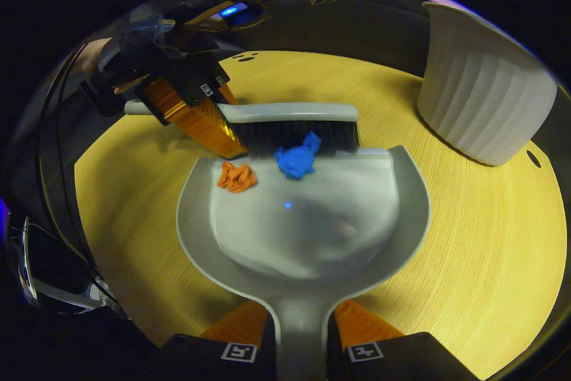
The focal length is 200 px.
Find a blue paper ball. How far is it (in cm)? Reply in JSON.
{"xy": [297, 159], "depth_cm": 17.7}
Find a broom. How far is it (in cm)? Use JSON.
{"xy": [288, 127], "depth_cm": 17.1}
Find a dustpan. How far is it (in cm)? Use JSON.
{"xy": [305, 227], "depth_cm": 17.2}
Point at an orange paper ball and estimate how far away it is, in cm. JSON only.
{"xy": [236, 176], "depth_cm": 19.1}
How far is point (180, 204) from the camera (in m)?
0.152
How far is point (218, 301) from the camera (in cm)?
15.8
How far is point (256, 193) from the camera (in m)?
0.190
